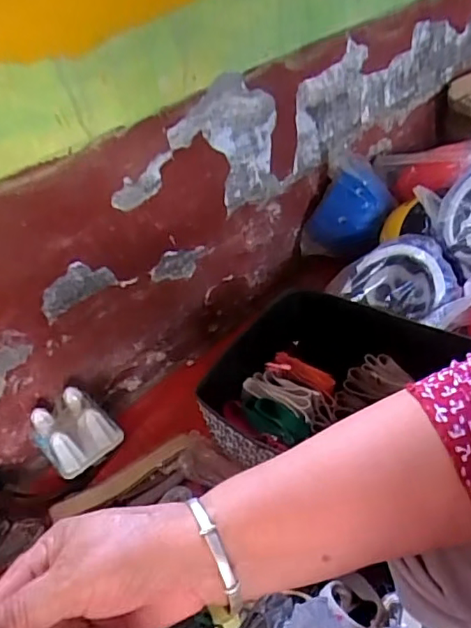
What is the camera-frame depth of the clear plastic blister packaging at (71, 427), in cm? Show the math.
Edge pixels: (36, 407), (87, 470)
Physical span across the line of sight ≈ 14.6 cm
Span in the image = √((87 − 36)² + (470 − 407)²) = 81 px
Focal length ≈ 550 px
Distance = focal length × physical span / span in the image = 550 × 14.6 / 81 = 99.1 cm
